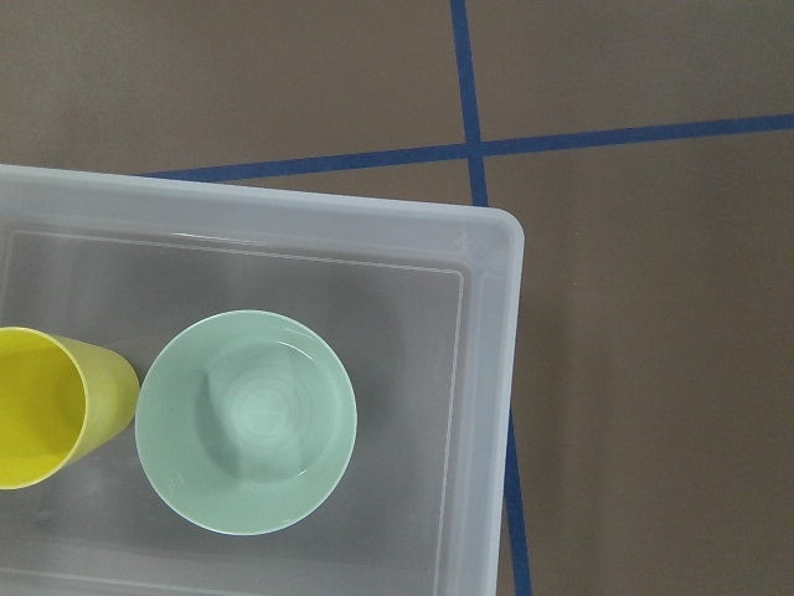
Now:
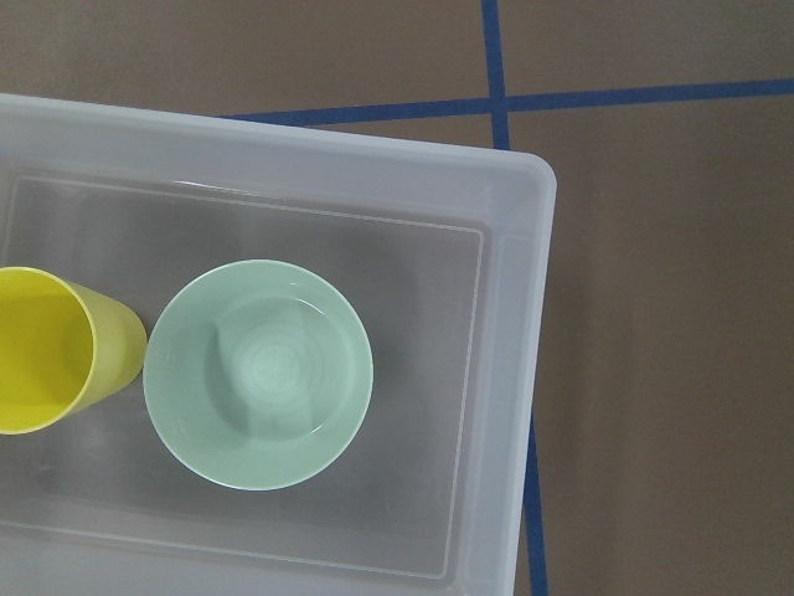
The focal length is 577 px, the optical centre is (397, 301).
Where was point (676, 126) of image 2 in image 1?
[646, 165]
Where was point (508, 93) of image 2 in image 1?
[483, 139]
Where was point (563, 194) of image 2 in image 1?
[539, 234]
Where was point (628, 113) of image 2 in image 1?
[599, 155]
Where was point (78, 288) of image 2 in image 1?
[69, 343]
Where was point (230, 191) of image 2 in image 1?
[217, 240]
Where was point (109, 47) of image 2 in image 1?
[99, 105]
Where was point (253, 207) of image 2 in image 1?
[241, 255]
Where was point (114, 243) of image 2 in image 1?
[107, 294]
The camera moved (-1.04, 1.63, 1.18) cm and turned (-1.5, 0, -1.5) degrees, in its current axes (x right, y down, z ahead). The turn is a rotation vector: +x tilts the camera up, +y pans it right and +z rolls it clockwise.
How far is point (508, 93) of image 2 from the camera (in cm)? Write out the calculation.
Match in image 1: (483, 139)
Lens distortion: small
Corrected for the turn = (483, 139) rotated by (1.5, 0, 1.5) degrees = (488, 125)
Disparity in y = 125 - 93 = 32 px
Pixels from centre = 125 - 301 = -176 px
Depth = (focal length * move down - pixels from centre * move ahead) / disparity = (577 * 1.63 - (-176) * 1.18) / 32 = (940.51 - (-207.68)) / 32 = 1148.19 / 32 = 35.9 cm
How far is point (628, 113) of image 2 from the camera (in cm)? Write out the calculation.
Match in image 1: (599, 155)
Lens distortion: small
Corrected for the turn = (599, 155) rotated by (1.5, 0, 1.5) degrees = (604, 144)
Disparity in y = 144 - 113 = 31 px
Pixels from centre = 144 - 301 = -157 px
Depth = (focal length * move down - pixels from centre * move ahead) / disparity = (577 * 1.63 - (-157) * 1.18) / 31 = (940.51 - (-185.26)) / 31 = 1125.77 / 31 = 36.3 cm
